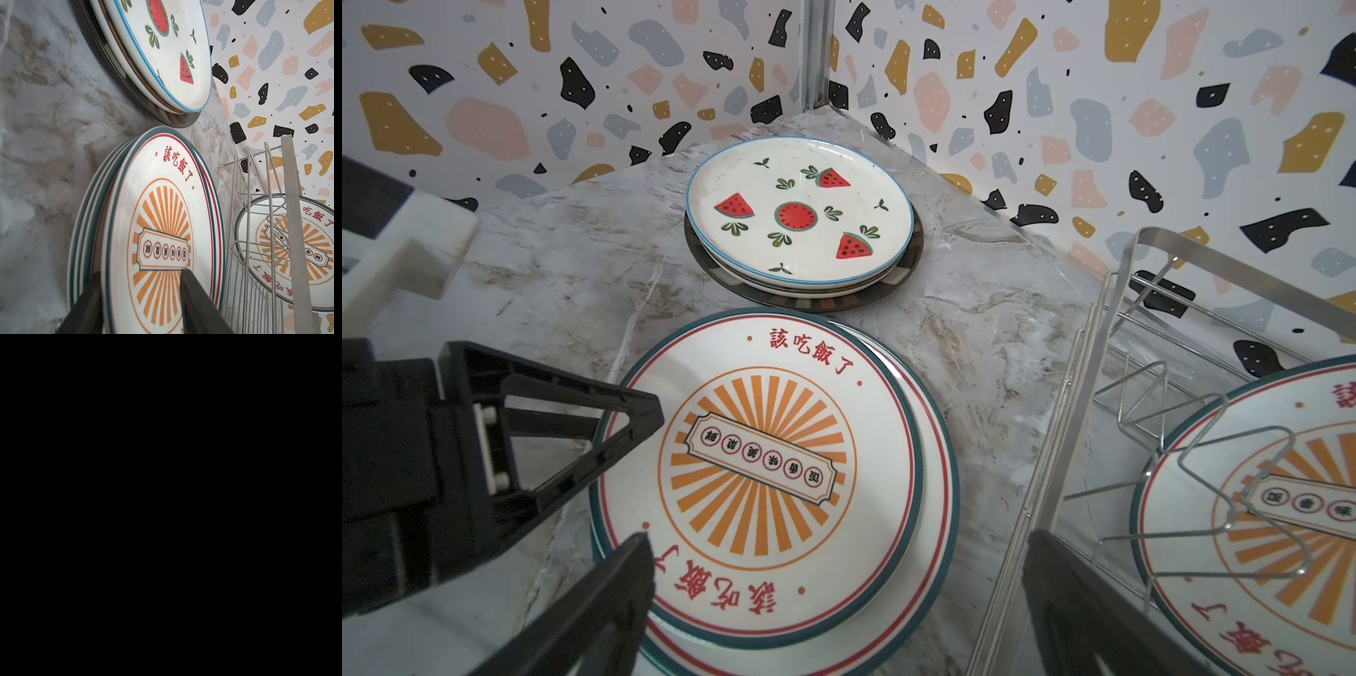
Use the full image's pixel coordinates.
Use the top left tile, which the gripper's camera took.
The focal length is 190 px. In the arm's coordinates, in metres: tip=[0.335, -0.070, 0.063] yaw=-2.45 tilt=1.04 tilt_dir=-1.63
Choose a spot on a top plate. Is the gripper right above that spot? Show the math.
Top plate: at (162, 220)
Going straight down, the gripper lands at: (117, 277)
Error right in the picture ≈ 0.060 m
Error up in the picture ≈ 0.029 m
Picture right, in the arm's axes = (cos(yaw), sin(yaw)) = (cos(-2.45), sin(-2.45)) = (-0.770, -0.638)
Picture up, in the arm's axes = (-sin(yaw), cos(yaw)) = (0.638, -0.770)
Move = error right × picture right + error up × picture up = 0.060 × (-0.770, -0.638) + 0.029 × (0.638, -0.770) = (-0.028, -0.061) m
New position = tip + move = (0.335, -0.070) + (-0.028, -0.061) = (0.307, -0.131) m
Distance to move = √((-0.028)² + (-0.061)²) = 0.067 m
Lined up (within 0.02 m)? 0.067 ≥ 0.02, so no
